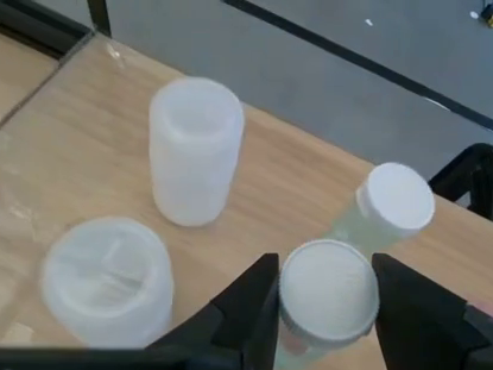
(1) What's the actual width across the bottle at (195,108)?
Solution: approx. 3.2 cm
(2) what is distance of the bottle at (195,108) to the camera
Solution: approx. 12.7 cm
